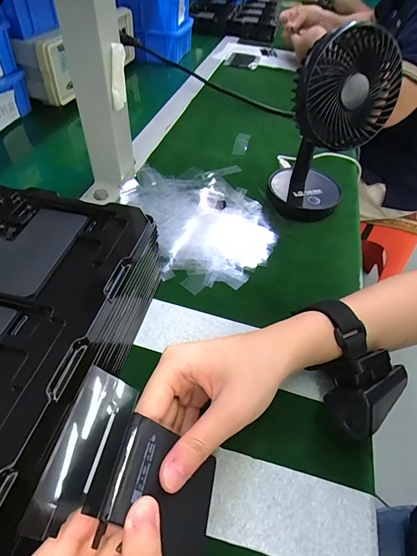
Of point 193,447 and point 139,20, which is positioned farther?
point 139,20

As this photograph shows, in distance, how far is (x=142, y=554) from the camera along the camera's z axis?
0.14 metres

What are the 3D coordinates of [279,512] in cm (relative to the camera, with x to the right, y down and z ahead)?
(4.7, 15.4, 21.8)

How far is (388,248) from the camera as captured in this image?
3.673ft

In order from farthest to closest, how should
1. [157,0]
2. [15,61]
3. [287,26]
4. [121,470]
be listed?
[287,26]
[157,0]
[15,61]
[121,470]

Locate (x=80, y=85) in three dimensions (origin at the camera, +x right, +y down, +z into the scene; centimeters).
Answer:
(-13.4, -20.2, 35.0)

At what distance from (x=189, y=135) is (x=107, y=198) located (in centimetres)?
19.5

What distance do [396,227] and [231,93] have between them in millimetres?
713

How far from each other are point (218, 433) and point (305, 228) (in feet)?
0.94

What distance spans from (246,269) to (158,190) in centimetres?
16.9

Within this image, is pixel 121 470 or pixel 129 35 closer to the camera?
pixel 121 470

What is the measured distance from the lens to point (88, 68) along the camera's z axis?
33.5 cm

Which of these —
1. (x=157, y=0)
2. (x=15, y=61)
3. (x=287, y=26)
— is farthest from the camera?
(x=287, y=26)

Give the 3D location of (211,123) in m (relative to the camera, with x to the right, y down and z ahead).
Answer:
(0.005, -0.251, 0.542)

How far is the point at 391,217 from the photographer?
3.349 ft

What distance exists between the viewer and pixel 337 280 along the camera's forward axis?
35.2 cm

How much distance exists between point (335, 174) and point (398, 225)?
0.71 meters

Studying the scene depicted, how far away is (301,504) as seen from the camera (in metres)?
0.22

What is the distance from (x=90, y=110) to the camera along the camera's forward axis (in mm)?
366

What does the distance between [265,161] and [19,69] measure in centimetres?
41.4

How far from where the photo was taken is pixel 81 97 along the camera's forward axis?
359 millimetres

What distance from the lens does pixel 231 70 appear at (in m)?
0.81

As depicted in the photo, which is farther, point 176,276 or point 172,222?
point 172,222
